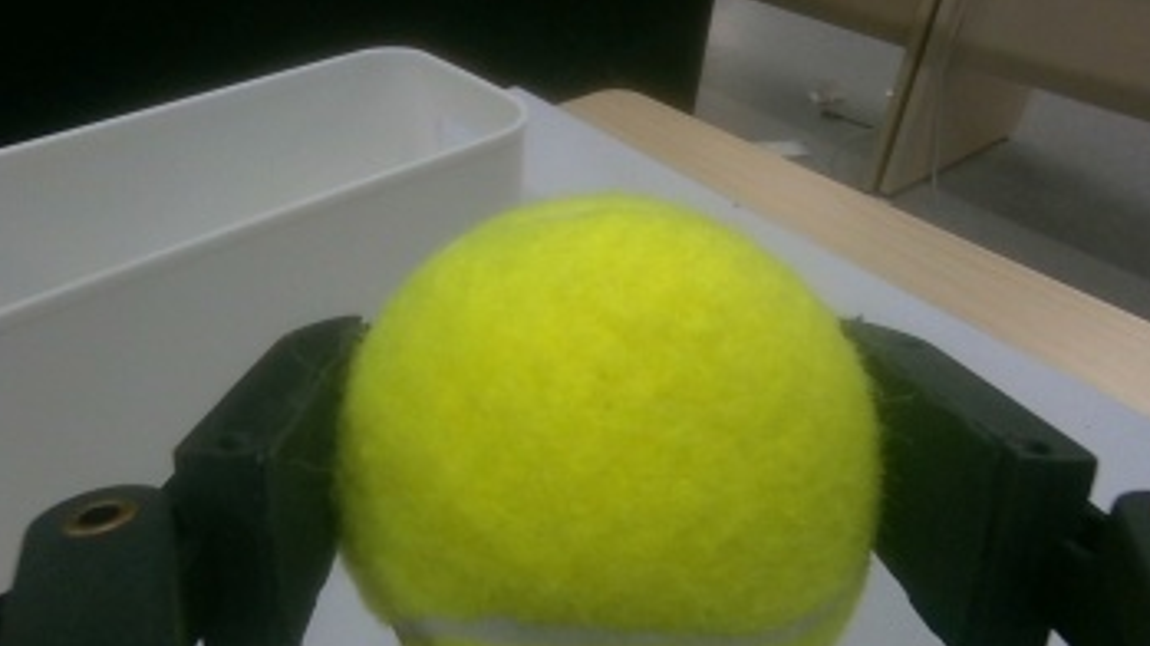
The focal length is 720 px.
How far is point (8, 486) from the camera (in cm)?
18.6
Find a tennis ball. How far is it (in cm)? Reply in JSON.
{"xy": [611, 456], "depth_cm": 6.0}
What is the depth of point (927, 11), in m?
1.435
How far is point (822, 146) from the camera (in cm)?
188.9
